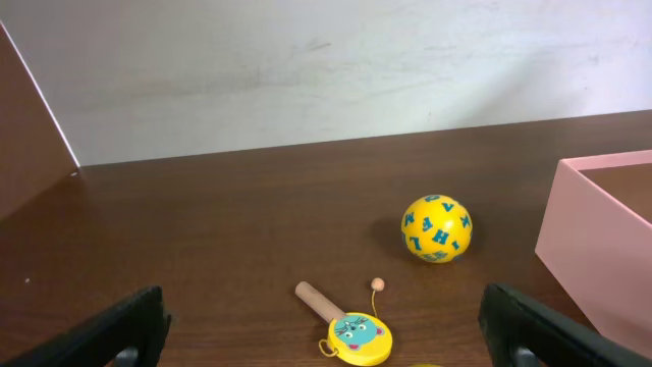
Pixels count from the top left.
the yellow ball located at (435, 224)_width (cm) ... 6.7
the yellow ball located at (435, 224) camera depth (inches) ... 12.4
